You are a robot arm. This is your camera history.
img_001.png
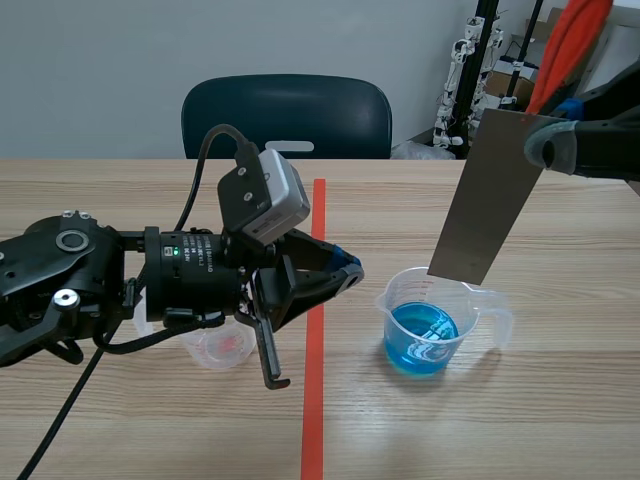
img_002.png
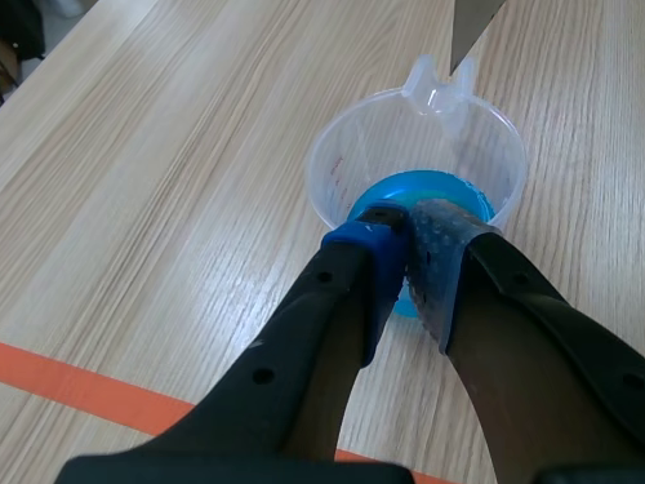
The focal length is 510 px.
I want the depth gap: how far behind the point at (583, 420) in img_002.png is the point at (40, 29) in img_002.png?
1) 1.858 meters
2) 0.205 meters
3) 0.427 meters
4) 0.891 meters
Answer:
1
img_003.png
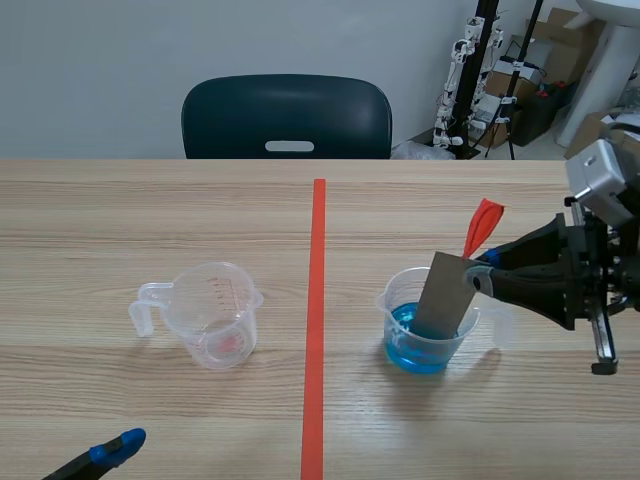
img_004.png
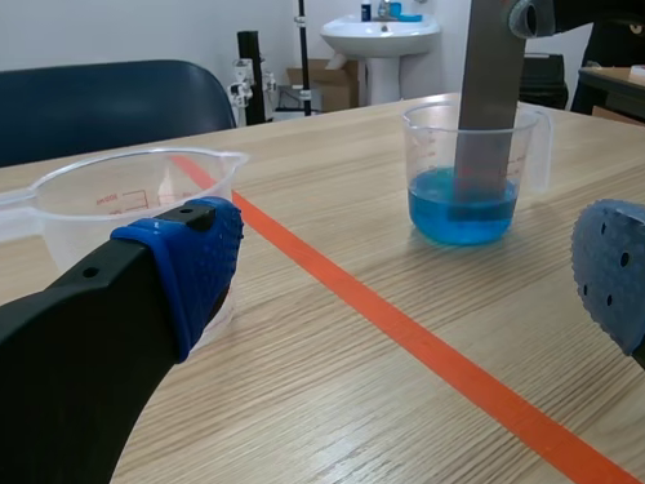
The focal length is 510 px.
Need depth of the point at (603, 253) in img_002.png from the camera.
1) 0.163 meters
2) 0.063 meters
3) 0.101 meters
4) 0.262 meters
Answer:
4
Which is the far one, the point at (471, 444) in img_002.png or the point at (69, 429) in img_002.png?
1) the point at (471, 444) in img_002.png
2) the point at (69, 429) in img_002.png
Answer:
2
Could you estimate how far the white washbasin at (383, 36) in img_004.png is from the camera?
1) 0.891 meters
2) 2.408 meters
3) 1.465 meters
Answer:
2
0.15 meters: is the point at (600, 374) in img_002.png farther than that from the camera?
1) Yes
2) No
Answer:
2
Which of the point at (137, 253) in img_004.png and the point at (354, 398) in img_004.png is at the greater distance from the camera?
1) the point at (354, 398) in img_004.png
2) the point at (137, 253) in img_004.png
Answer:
1
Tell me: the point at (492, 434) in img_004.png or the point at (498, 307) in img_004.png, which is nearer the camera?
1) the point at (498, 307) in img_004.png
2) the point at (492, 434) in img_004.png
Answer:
2
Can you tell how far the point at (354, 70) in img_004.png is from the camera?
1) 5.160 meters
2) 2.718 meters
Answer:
2
